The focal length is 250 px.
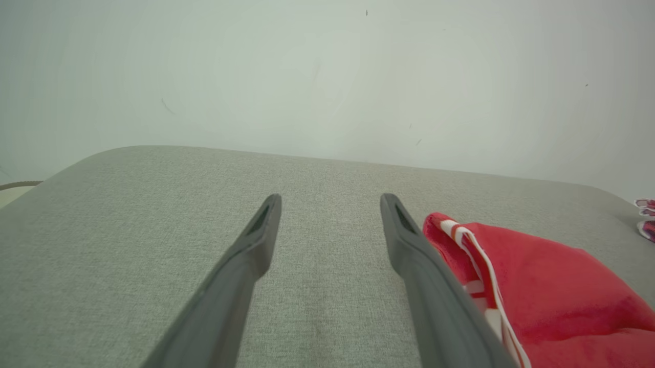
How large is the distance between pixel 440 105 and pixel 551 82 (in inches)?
9.96

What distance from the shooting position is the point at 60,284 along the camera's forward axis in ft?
0.56

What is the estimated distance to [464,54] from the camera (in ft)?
1.59

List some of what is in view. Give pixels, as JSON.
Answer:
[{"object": "garment", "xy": [552, 286]}]

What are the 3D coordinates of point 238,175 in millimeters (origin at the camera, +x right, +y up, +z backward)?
(-113, 3, -324)

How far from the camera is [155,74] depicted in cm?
46.0

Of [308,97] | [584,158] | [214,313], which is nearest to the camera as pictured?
[214,313]

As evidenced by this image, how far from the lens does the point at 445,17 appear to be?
0.45 metres

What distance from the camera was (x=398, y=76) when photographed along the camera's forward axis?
49.5 centimetres

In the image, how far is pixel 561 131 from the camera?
57.2 cm

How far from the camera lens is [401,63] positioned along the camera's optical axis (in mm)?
485

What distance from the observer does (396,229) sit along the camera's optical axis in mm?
81

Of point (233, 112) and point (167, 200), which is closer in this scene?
point (167, 200)

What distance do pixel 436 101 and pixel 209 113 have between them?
47.1 cm

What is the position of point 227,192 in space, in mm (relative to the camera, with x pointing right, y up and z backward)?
(-113, -18, -287)

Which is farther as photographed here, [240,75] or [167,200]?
[240,75]

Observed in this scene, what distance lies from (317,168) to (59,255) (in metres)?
0.28

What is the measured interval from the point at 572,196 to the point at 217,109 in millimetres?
678
